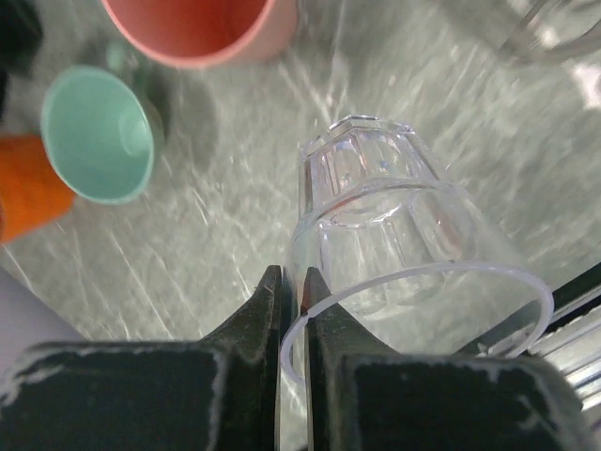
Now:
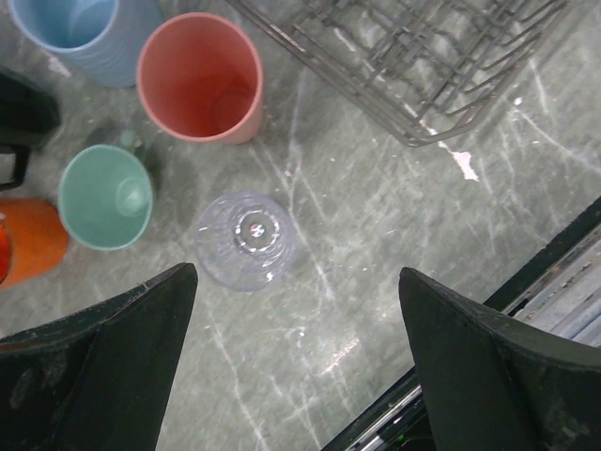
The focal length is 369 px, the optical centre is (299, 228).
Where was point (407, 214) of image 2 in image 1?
[490, 157]
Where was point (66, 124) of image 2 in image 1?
[49, 36]
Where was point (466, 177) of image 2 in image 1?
[587, 105]
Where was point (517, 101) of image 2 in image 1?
out of view
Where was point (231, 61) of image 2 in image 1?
out of view
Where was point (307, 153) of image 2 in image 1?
[357, 71]
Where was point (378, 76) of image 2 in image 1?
out of view
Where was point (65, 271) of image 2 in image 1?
[77, 216]
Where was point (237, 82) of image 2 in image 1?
out of view
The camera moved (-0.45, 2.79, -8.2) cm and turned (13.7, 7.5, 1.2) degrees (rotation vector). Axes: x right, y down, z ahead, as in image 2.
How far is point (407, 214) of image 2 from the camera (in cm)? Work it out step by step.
Match in image 1: (490, 157)
Lens distortion: small
With the camera's turn undone = (490, 157) rotated by (-13.7, -7.5, -1.2) degrees = (429, 244)
Disparity in y = 244 - 214 = 30 px
Pixels from centre = 244 - 228 = 16 px
Depth = (focal length × move down - pixels from centre × move ahead) / disparity = (369 × 2.79 - 16 × (-8.2)) / 30 = (1029.51 - (-131.2)) / 30 = 1160.71 / 30 = 38.7 cm
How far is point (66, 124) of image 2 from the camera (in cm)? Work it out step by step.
Match in image 1: (49, 36)
Lens distortion: small
With the camera's turn undone = (49, 36) rotated by (-13.7, -7.5, -1.2) degrees = (-4, 130)
Disparity in x = -4 - 66 = -70 px
Pixels from centre = -4 - 299 = -303 px
Depth = (focal length × move right - pixels from centre × move ahead) / disparity = (369 × (-0.45) - (-303) × (-8.2)) / (-70) = (-166.05 - 2484.6) / (-70) = -2650.65 / (-70) = 37.9 cm
